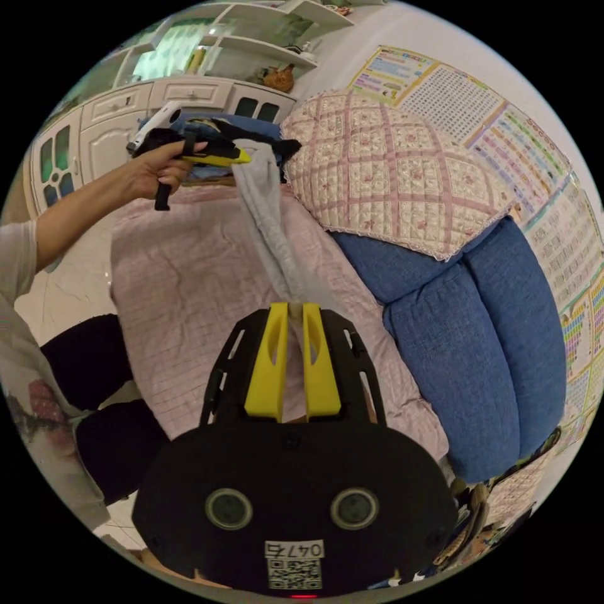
Which has the larger distance to the camera, the surface at (423, 433) or the surface at (200, 390)?
surface at (423, 433)

Give the depth of the surface at (441, 262) relative to the camera. Give it in cm. Round it.
60

Say how far the surface at (441, 262) is from the surface at (397, 310). Give it in cm. Round it.
30

From where this photo was taken, how far away is the surface at (375, 332) (cm)? Round it.
75

distance from camera to the surface at (397, 310) (cm)? Round it.
75

